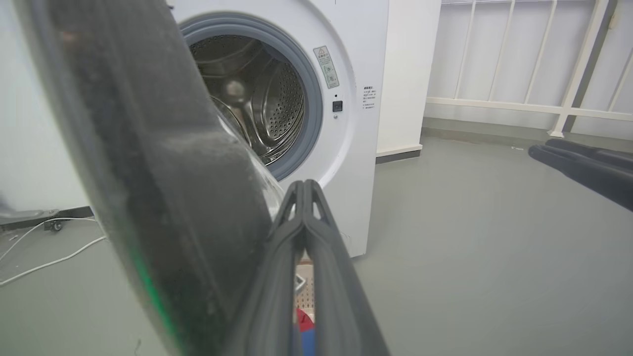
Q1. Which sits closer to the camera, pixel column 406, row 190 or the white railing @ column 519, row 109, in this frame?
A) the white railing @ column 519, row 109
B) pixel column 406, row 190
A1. B) pixel column 406, row 190

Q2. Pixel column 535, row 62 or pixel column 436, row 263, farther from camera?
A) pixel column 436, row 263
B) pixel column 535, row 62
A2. B) pixel column 535, row 62

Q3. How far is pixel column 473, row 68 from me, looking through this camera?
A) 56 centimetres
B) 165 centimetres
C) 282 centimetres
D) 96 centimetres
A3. B) 165 centimetres

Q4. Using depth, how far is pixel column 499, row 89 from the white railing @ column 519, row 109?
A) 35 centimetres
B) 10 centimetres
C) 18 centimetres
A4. C) 18 centimetres

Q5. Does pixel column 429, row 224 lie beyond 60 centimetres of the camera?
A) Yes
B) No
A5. A) Yes

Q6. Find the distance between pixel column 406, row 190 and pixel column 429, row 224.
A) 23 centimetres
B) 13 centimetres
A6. A) 23 centimetres

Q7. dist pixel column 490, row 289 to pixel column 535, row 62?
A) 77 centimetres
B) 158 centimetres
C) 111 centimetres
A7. B) 158 centimetres

